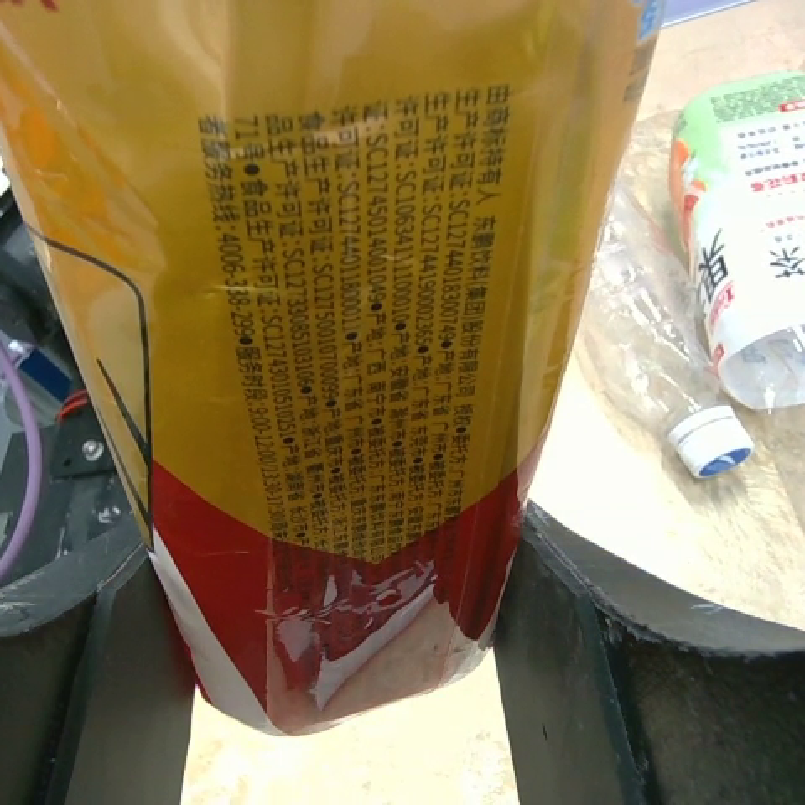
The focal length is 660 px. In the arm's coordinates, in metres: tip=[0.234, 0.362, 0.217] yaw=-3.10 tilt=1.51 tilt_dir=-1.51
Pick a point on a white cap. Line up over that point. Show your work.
White cap: pixel (713, 443)
Spot straight below the gripper: (475, 695)
Offset right in the image ≈ 0.125 m
Offset up in the image ≈ 0.092 m
Image right, in the arm's axes = (cos(yaw), sin(yaw)) = (cos(-3.10), sin(-3.10)) = (-0.999, -0.042)
Image up, in the arm's axes = (-sin(yaw), cos(yaw)) = (0.042, -0.999)
Move = offset right · image right + offset up · image up = 0.125 · (-0.999, -0.042) + 0.092 · (0.042, -0.999) = (-0.121, -0.097) m
Goal = tip + move = (0.234, 0.362) + (-0.121, -0.097) = (0.113, 0.265) m
Length of the move = √((-0.121)² + (-0.097)²) = 0.155 m
Lined up before the move (within 0.02 m)? 0.155 ≥ 0.02, so no
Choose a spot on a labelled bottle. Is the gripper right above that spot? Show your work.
Labelled bottle: pixel (641, 351)
Spot straight below the gripper: (475, 695)
Offset right in the image ≈ 0.114 m
Offset up in the image ≈ 0.172 m
Image right, in the arm's axes = (cos(yaw), sin(yaw)) = (cos(-3.10), sin(-3.10)) = (-0.999, -0.042)
Image up, in the arm's axes = (-sin(yaw), cos(yaw)) = (0.042, -0.999)
Move = offset right · image right + offset up · image up = 0.114 · (-0.999, -0.042) + 0.172 · (0.042, -0.999) = (-0.107, -0.177) m
Goal = tip + move = (0.234, 0.362) + (-0.107, -0.177) = (0.127, 0.185) m
Length of the move = √((-0.107)² + (-0.177)²) = 0.207 m
Lined up (within 0.02 m)? 0.207 ≥ 0.02, so no
